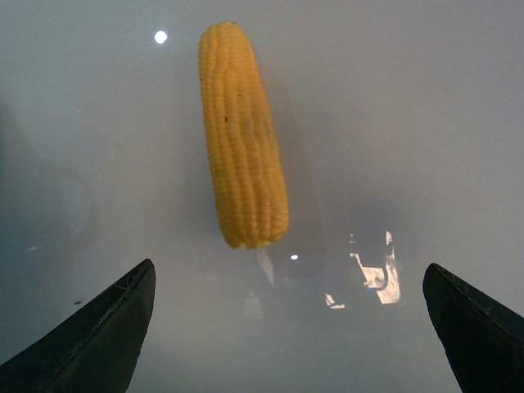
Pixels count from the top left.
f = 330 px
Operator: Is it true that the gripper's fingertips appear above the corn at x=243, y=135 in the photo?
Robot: No.
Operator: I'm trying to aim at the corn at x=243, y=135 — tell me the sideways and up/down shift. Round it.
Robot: Move 2 cm to the left and 0 cm up to align with the corn at x=243, y=135.
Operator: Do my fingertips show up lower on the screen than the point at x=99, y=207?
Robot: Yes.
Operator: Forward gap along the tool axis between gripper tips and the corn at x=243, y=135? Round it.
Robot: 12 cm ahead.
